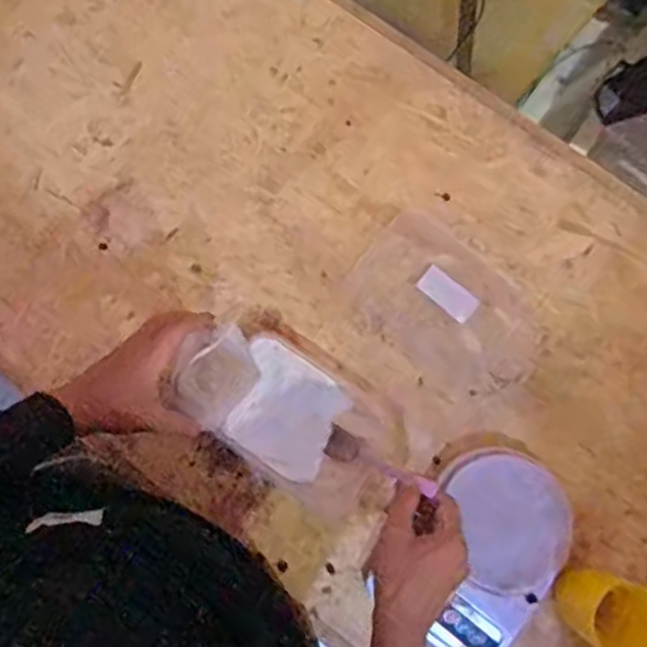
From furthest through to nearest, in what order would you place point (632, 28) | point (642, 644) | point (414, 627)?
point (632, 28) > point (642, 644) > point (414, 627)

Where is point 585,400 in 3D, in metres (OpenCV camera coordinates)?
(0.269, 0.077, 0.794)

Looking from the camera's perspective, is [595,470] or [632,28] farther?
[632,28]

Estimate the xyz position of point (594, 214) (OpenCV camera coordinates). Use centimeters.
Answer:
(29.4, -12.4, 81.5)

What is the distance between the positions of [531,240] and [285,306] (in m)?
0.280

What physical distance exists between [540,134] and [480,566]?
0.469 m

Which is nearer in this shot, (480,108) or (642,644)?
(642,644)

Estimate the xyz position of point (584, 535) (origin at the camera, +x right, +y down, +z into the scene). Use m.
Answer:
(0.256, 0.208, 0.773)

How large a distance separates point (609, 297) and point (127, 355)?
1.692 ft

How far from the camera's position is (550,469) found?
0.779m

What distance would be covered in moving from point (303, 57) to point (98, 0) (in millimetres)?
257

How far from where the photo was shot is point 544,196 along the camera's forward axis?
32.00 inches

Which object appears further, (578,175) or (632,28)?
(632,28)

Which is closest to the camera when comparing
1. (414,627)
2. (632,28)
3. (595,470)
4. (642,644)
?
(414,627)

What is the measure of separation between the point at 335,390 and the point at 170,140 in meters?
0.333

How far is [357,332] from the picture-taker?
2.534ft

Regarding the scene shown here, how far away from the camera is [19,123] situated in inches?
29.93

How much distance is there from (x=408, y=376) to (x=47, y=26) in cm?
58.0

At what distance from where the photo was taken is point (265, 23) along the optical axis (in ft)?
2.629

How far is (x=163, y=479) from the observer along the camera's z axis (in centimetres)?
72.7

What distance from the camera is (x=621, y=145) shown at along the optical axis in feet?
5.552

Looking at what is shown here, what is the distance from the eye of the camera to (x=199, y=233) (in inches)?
30.10

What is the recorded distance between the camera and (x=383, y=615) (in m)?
0.574
